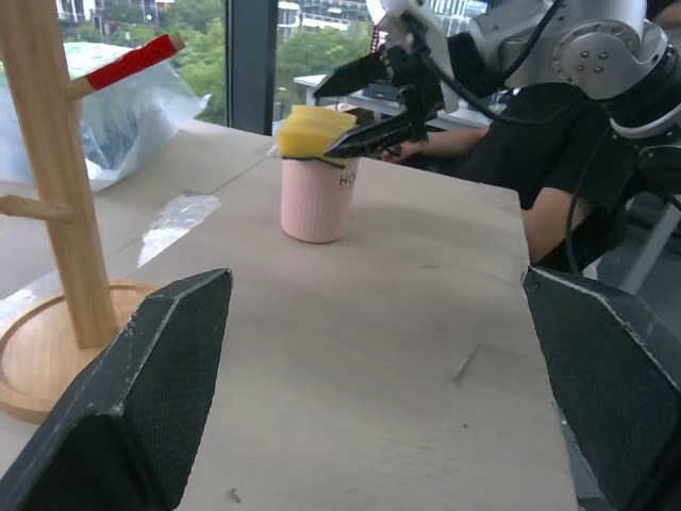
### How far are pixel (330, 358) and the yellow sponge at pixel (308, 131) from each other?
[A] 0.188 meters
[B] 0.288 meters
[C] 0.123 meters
A

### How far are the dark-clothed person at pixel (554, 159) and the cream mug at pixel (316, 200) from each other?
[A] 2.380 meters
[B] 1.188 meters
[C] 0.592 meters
C

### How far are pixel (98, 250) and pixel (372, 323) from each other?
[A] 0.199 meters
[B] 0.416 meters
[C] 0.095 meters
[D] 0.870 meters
A

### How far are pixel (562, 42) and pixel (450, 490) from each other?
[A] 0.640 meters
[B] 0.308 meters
B

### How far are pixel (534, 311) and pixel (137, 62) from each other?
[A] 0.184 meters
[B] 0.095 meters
A

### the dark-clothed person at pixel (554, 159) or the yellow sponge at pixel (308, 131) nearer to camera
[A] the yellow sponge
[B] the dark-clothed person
A

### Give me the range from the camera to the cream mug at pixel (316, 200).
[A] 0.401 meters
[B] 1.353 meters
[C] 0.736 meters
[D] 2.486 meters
A

